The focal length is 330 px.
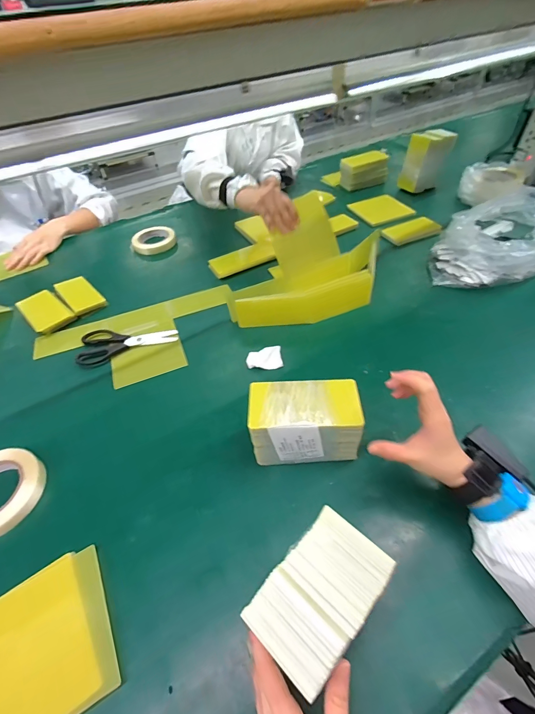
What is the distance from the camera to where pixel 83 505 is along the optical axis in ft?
1.508

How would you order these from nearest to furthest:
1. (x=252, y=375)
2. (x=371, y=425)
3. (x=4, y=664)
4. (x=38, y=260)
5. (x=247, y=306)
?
(x=4, y=664) < (x=371, y=425) < (x=252, y=375) < (x=247, y=306) < (x=38, y=260)

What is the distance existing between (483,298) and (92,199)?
1097 mm

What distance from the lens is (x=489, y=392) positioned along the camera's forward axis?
52.7 centimetres

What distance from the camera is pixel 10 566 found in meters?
0.416

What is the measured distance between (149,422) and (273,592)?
0.366 meters

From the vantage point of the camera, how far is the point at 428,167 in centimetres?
96.3

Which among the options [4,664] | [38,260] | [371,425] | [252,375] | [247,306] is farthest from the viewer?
[38,260]

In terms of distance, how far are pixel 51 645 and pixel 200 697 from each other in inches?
6.37

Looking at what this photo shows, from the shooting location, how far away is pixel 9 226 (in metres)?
0.964

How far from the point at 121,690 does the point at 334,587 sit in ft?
0.829

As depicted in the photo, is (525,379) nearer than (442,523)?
No

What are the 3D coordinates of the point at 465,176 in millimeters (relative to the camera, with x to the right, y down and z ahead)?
(559, -509, 927)

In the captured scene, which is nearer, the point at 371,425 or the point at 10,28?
the point at 10,28

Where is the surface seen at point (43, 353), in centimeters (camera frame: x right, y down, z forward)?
(-44.3, -0.7, 64.0)

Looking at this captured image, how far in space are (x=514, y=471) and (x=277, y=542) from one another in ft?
0.956

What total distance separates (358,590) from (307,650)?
0.053 meters

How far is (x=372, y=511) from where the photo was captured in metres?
0.414

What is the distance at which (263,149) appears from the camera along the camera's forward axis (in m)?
1.058

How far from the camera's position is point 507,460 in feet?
1.247

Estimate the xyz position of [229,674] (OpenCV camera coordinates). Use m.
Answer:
(-0.038, 0.311, 0.318)

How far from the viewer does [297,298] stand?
65.6 centimetres
